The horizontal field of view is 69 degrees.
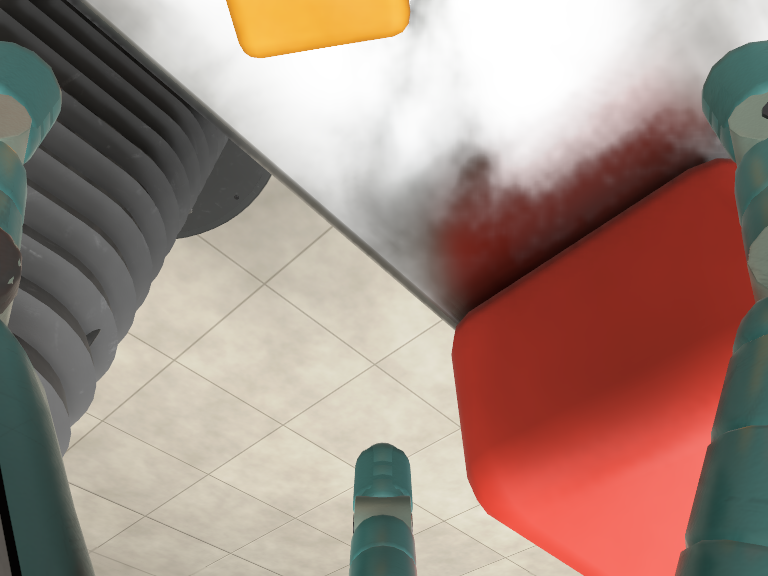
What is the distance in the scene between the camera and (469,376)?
0.28 m

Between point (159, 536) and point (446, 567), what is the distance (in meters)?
1.18

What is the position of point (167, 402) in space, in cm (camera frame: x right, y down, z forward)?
(-65.9, 34.8, 170.6)

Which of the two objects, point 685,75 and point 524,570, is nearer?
point 685,75

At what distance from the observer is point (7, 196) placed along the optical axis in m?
0.08

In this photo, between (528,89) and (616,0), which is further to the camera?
(528,89)

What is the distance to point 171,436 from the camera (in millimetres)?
1811

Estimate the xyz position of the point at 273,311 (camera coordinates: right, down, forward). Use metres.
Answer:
(-0.291, 0.062, 1.476)

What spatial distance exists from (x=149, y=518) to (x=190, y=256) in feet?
4.23

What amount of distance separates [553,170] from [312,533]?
2203 millimetres

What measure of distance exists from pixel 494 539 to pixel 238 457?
1.08 metres

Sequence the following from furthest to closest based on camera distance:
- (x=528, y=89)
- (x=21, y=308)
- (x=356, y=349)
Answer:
(x=356, y=349)
(x=21, y=308)
(x=528, y=89)

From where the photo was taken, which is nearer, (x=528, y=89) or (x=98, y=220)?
(x=528, y=89)

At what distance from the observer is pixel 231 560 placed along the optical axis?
2335mm

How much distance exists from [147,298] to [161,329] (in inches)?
4.31

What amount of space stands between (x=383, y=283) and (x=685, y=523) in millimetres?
1192

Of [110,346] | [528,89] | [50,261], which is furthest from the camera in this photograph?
[110,346]

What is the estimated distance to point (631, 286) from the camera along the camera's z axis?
242 mm

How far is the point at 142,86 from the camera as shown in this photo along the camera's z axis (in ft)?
1.90

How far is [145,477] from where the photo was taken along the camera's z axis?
77.02 inches

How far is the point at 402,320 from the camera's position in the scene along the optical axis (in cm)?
149.5

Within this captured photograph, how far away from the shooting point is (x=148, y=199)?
1.596 ft

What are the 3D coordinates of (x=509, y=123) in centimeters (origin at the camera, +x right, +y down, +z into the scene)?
(5.9, -7.7, 26.2)
